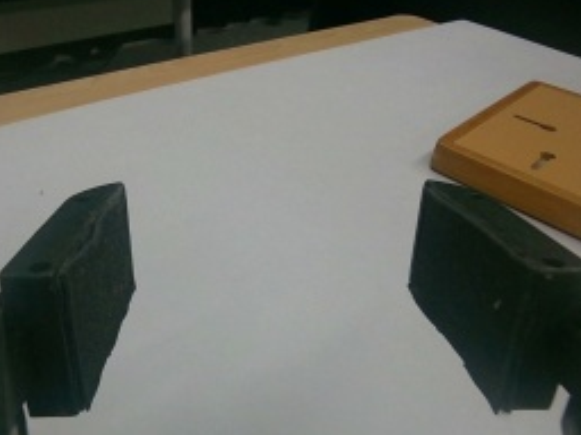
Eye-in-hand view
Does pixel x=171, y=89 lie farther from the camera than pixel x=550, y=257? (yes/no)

yes

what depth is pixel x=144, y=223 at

~0.270 m

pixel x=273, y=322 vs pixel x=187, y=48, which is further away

pixel x=187, y=48

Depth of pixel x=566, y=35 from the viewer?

~0.718 m

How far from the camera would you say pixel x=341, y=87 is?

~0.457 m

